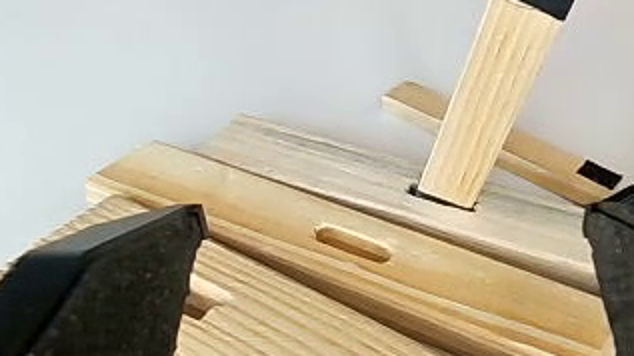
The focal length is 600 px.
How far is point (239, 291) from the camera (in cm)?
21.1
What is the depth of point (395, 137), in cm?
32.4
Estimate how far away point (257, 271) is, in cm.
22.0
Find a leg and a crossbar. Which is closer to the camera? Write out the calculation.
Leg: at (319, 179), depth ≈ 27.8 cm
Crossbar: at (489, 89), depth ≈ 23.7 cm
Depths: 23.7 < 27.8
Closer: crossbar
